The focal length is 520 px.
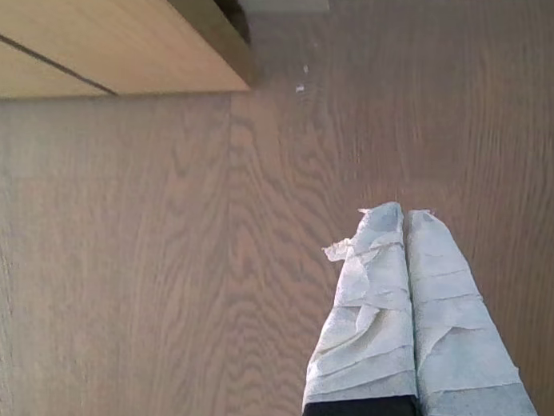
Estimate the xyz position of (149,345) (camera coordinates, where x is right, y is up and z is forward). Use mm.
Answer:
(-143, -159, 610)

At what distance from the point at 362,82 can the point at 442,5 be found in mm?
121

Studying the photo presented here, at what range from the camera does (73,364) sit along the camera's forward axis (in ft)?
2.06

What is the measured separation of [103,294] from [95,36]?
0.30 meters

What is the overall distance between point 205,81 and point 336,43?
0.15 metres

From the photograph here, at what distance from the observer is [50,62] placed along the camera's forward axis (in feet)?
1.65

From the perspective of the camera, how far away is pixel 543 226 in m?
0.53

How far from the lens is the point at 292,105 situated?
0.59 m

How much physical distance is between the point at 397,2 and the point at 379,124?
13.7 centimetres

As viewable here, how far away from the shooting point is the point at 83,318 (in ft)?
2.06

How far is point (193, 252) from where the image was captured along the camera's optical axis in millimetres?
606

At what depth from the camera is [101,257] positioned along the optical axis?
62.7 cm

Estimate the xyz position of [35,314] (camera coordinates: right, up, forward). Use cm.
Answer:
(-27.8, -12.6, 63.9)

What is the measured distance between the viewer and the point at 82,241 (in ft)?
2.07

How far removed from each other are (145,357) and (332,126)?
34.0 centimetres

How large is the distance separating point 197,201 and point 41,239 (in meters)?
0.19

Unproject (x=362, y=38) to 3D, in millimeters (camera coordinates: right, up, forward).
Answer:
(97, 188, 580)

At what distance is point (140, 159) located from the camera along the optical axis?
2.046 ft
